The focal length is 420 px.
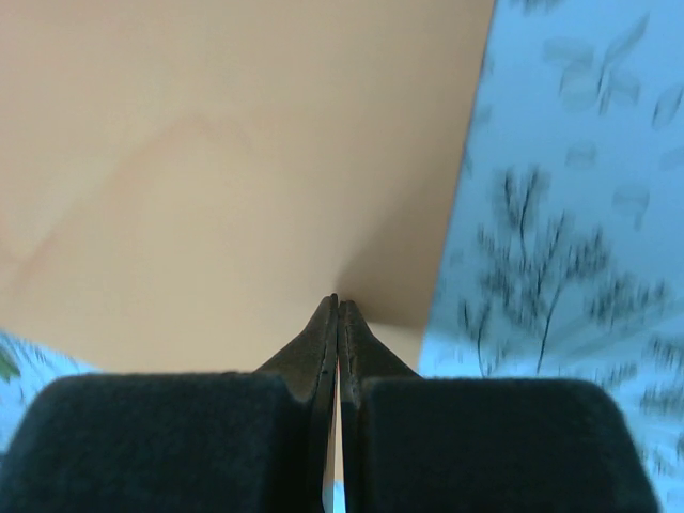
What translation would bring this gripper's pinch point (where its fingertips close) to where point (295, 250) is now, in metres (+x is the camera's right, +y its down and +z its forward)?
(-0.016, -0.021, 0.005)

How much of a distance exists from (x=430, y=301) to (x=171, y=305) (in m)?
0.128

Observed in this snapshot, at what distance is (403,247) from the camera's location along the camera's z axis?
133mm

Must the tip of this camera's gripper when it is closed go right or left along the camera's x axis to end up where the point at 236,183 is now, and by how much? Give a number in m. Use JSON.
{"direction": "left", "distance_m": 0.038}

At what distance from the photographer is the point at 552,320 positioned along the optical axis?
0.120m

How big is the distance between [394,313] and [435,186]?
48 mm

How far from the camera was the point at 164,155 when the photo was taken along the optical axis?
165mm

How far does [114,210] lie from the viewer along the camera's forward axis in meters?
0.193

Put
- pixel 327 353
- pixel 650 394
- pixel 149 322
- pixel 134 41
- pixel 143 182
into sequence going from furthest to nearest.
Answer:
pixel 149 322 → pixel 143 182 → pixel 134 41 → pixel 650 394 → pixel 327 353

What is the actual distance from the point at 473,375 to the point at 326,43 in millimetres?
114

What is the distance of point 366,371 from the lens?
8.4cm

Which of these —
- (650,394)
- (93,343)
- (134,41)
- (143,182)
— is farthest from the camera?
(93,343)

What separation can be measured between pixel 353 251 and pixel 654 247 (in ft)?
0.273

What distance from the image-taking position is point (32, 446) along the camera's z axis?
1.24 inches

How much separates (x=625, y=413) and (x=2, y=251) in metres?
0.329

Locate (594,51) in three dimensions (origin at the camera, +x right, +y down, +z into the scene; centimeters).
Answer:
(5.5, -4.4, 9.1)

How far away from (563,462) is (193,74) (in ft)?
0.498

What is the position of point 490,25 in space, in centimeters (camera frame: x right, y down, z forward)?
(3.4, -5.4, 9.8)

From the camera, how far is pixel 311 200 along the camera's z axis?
0.142 metres

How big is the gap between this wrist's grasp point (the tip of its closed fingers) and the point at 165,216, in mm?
88

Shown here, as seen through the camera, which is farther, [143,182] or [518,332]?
[143,182]

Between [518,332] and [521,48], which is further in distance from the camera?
[518,332]

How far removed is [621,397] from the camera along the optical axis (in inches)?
4.72

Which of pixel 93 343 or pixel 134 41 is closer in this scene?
pixel 134 41

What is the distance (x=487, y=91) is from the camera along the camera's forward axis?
0.104 meters

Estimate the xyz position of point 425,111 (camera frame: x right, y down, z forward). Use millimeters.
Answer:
(22, -38, 113)

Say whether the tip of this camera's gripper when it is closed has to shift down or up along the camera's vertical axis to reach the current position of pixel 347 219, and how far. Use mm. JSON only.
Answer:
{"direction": "up", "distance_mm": 31}
